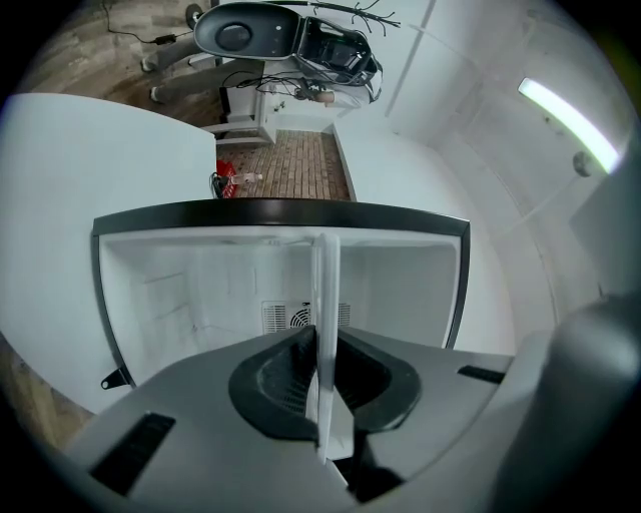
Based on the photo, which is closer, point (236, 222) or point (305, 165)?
point (236, 222)

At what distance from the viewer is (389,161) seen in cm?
129.6

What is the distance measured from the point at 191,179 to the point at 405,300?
1.757ft

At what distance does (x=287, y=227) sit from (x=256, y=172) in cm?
134.0

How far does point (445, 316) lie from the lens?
141 mm

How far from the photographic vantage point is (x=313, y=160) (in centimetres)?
131.9

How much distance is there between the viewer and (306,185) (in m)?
1.156

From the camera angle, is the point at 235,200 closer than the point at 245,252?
Yes

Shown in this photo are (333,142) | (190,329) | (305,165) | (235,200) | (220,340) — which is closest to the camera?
(235,200)

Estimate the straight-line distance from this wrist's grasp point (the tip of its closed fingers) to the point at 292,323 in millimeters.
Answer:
236

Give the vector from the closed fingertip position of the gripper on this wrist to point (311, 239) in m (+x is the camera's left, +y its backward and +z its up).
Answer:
(0.014, -0.005, 0.064)

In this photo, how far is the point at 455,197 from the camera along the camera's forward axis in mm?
1273

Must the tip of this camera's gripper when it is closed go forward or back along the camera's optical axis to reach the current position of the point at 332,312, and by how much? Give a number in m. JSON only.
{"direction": "back", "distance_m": 0.029}

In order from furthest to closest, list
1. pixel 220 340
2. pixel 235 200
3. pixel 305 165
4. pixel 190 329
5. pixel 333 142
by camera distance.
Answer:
1. pixel 333 142
2. pixel 305 165
3. pixel 220 340
4. pixel 190 329
5. pixel 235 200

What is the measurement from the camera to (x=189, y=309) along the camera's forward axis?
0.251 m

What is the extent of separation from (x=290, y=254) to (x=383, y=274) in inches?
7.44

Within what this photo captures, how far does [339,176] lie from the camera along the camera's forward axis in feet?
4.145

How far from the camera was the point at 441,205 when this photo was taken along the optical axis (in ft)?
3.773

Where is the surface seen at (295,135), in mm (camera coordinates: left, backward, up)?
(285, -1504, 1399)

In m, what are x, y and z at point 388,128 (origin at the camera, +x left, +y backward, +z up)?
(-0.933, -1.624, 1.731)

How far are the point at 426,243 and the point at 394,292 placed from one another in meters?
0.123

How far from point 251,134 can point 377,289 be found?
1.843 metres

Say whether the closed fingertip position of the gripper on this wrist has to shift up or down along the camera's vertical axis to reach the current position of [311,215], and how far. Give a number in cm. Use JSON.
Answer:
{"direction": "up", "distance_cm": 8.2}

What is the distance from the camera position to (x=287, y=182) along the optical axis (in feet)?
3.744

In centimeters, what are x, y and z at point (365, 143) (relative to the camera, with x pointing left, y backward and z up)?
(-48.2, -138.2, 119.2)

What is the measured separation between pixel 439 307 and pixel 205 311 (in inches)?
17.09

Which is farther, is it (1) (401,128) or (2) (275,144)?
(1) (401,128)
